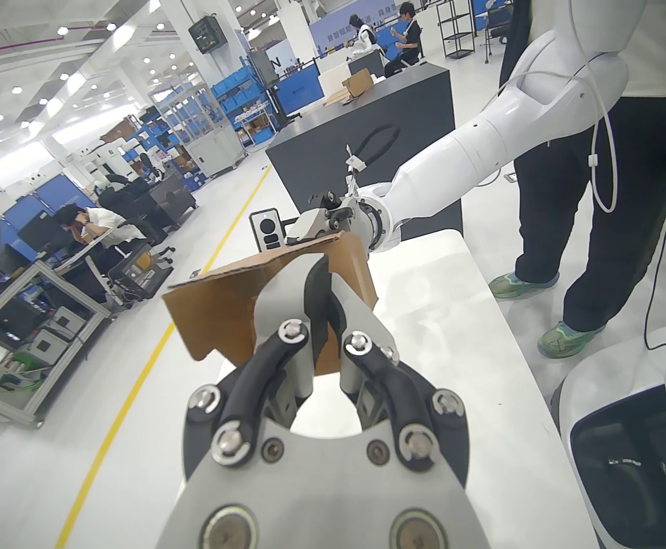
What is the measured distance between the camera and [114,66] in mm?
5427

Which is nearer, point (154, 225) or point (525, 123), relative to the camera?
point (525, 123)

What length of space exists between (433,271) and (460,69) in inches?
202.67

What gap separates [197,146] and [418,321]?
645.7 cm

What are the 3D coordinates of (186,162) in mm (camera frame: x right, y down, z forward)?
(-3369, -2802, 5906)

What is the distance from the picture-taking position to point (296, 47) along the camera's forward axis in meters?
5.77

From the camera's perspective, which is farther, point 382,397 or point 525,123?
point 525,123

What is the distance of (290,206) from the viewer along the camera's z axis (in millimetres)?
2796

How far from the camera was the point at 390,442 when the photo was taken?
2.49 inches

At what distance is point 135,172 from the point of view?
3828 millimetres

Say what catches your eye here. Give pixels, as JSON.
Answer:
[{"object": "carton", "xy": [228, 308]}]

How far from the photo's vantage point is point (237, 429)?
63 mm

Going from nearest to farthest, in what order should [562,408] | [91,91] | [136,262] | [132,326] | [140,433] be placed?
[562,408], [140,433], [132,326], [136,262], [91,91]

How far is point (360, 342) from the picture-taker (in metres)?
0.09

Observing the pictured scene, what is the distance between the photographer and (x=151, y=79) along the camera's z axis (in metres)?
5.89

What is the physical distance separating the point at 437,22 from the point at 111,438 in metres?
8.00

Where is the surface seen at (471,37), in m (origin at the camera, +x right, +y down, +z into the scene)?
(2.978, -4.892, 4.606)

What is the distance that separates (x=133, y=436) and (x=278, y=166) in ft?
5.71
